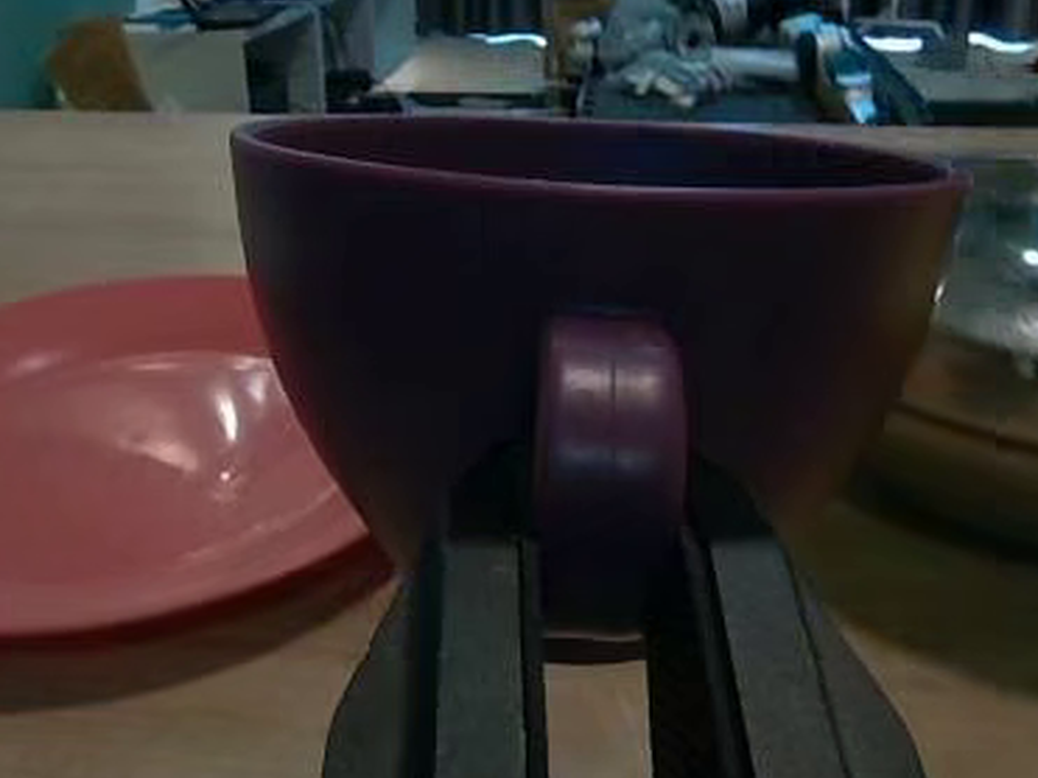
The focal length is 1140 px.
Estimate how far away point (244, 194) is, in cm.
13.4
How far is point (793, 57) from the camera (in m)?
1.69
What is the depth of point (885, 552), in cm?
27.4
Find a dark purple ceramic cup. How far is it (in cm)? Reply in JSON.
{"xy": [423, 250], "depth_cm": 11.0}
